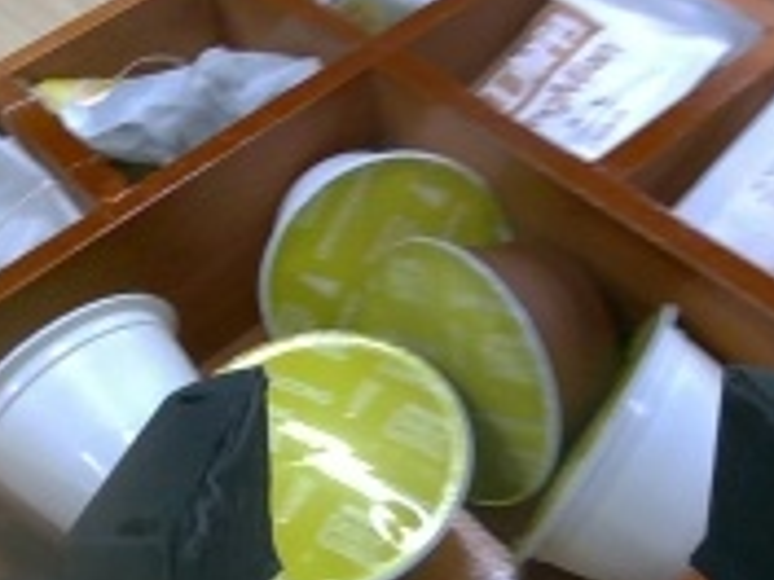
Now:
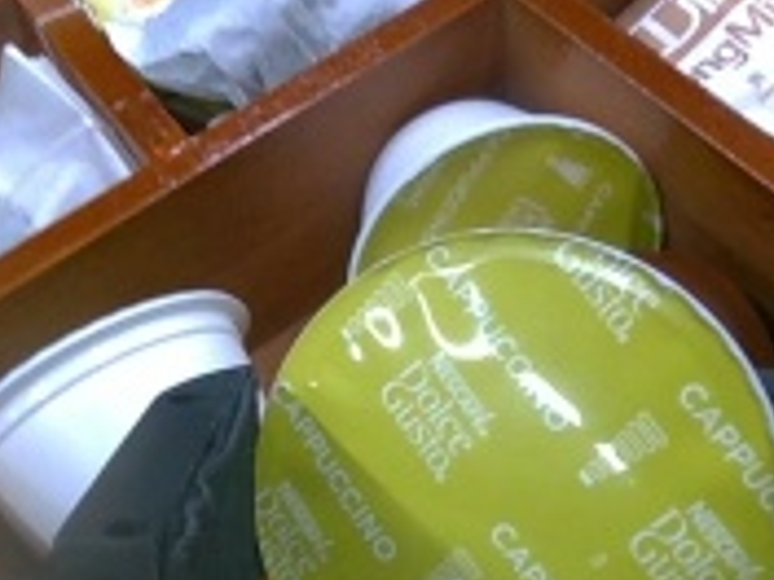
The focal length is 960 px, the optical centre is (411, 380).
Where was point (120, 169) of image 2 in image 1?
[74, 216]
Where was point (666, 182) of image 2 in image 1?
[508, 200]
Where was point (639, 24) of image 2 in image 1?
[485, 89]
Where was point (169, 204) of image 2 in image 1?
[115, 237]
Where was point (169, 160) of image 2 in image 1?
[114, 204]
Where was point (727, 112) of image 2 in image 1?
[542, 140]
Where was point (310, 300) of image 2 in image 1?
[236, 326]
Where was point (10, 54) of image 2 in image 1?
out of view
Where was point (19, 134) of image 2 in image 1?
out of view
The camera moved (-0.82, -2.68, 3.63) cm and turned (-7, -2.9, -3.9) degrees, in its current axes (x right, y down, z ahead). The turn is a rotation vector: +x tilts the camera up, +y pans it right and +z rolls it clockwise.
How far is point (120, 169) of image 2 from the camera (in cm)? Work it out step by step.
Match in image 1: (74, 216)
Lens distortion: small
With the camera's turn undone = (74, 216) rotated by (7, 2.9, 3.9) degrees = (134, 74)
Shift in y = 74 − 169 = -95 px
Pixels from centre = 74 − 380 = -306 px
Depth = (focal length × move down − pixels from centre × move ahead) / shift = (960 × (-2.68) − (-306) × 3.63) / (-95) = (-2572.8 − (-1110.78)) / (-95) = -1462.02 / (-95) = 15.4 cm
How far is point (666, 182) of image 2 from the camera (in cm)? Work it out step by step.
Match in image 1: (508, 200)
Lens distortion: small
With the camera's turn undone = (508, 200) rotated by (7, 2.9, 3.9) degrees = (578, 83)
Shift in y = 83 − 182 = -99 px
Pixels from centre = 83 − 380 = -297 px
Depth = (focal length × move down − pixels from centre × move ahead) / shift = (960 × (-2.68) − (-297) × 3.63) / (-99) = (-2572.8 − (-1078.11)) / (-99) = -1494.69 / (-99) = 15.1 cm
